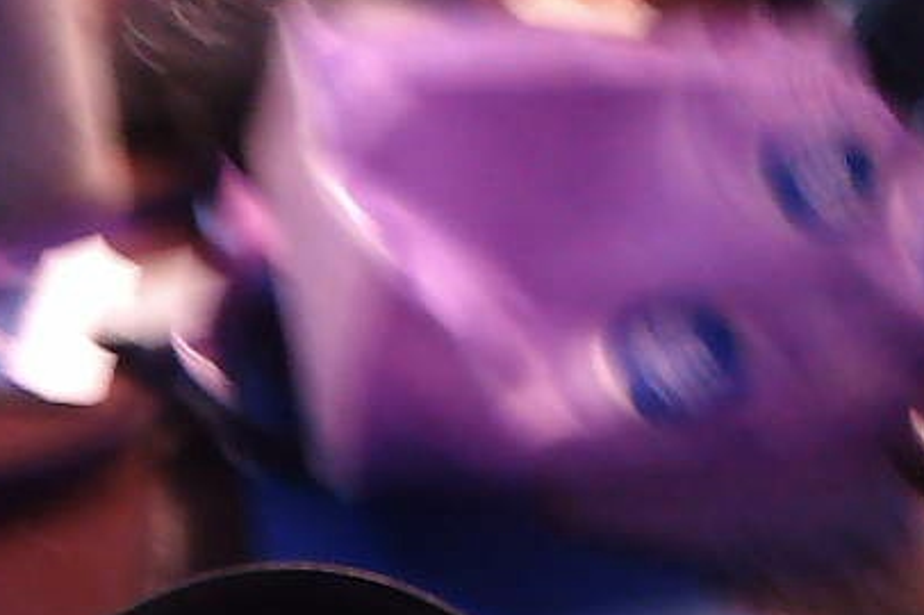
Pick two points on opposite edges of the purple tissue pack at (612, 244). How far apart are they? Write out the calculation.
Actual span: about 10.5 cm
Opposite edges: (604, 530), (618, 40)
Span in pixels = sqrt((618 - 604)^2 + (530 - 40)^2) = 490 px
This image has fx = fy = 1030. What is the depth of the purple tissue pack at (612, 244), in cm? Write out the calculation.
Depth = focal length * actual span / span in pixels = 1030 * 10.5 / 490 = 22.1 cm
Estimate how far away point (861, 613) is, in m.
0.210
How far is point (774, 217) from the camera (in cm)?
20.7
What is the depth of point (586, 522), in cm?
22.8
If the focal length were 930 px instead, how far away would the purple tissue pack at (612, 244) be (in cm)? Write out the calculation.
Depth = focal length * actual span / span in pixels = 930 * 10.5 / 490 = 19.9 cm
